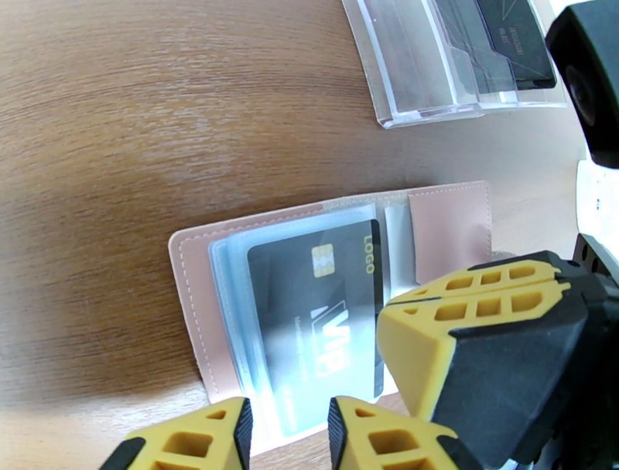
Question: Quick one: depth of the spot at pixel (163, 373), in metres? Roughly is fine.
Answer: The camera is 0.10 metres from the spot at pixel (163, 373).

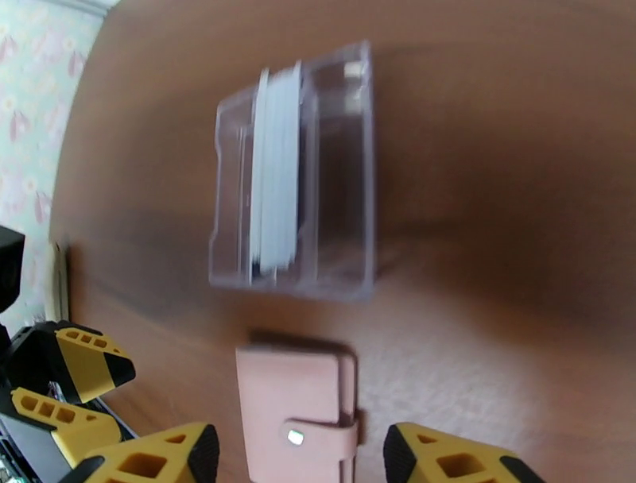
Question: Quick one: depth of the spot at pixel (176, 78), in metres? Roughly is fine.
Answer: The camera is 0.27 metres from the spot at pixel (176, 78).

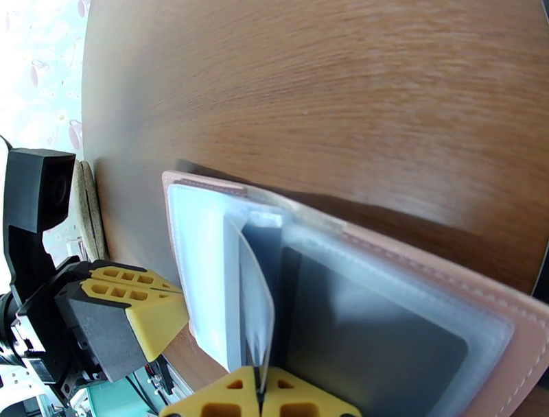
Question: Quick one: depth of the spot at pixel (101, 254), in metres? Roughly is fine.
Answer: The camera is 0.37 metres from the spot at pixel (101, 254).

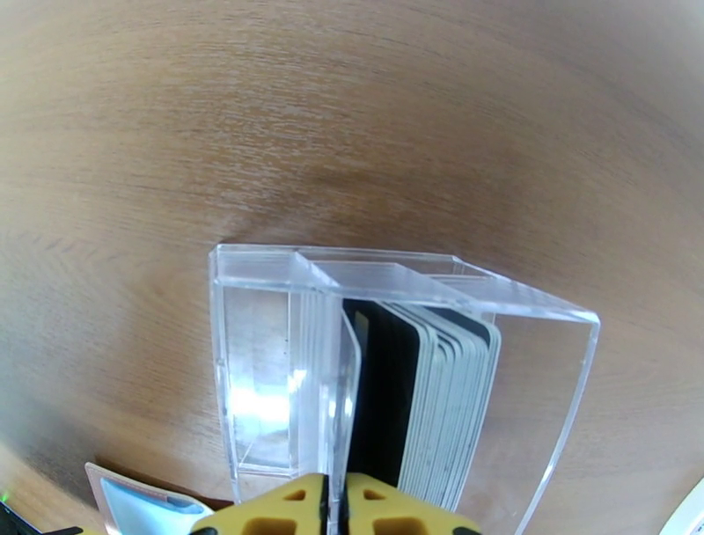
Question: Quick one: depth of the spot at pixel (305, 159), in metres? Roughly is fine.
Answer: The camera is 0.13 metres from the spot at pixel (305, 159).

